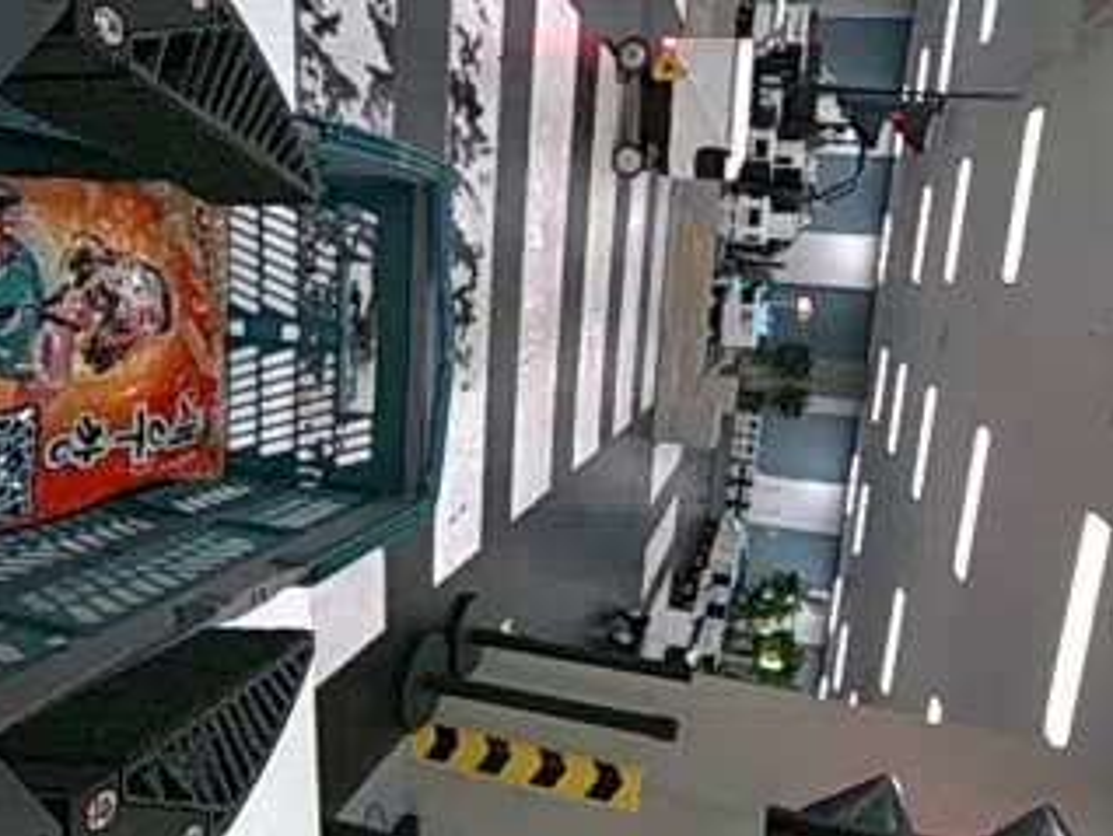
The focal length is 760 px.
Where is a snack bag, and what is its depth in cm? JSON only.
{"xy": [96, 257], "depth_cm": 33.7}
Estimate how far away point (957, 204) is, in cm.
786.8
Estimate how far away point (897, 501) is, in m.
9.247
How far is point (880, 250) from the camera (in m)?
12.855
